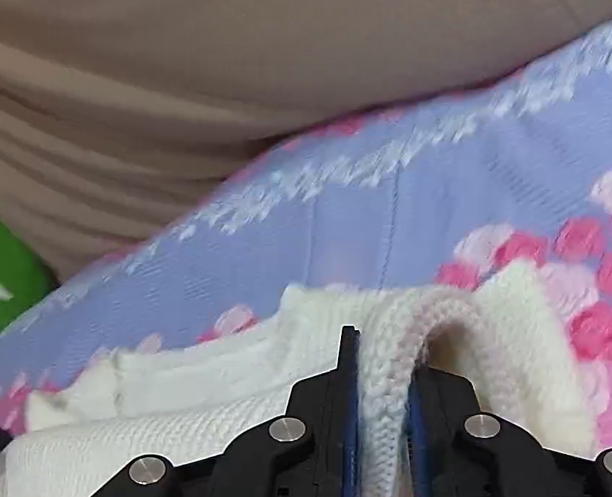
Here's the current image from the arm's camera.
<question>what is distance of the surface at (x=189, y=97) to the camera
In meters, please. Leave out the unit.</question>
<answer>0.451</answer>
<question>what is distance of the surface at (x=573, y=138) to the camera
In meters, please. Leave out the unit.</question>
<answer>0.248</answer>
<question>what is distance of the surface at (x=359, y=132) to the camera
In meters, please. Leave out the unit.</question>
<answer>0.431</answer>
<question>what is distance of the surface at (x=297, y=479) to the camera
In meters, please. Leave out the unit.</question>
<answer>0.072</answer>
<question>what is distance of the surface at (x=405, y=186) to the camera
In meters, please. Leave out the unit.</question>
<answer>0.322</answer>
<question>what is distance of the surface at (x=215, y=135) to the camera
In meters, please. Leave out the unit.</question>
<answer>0.498</answer>
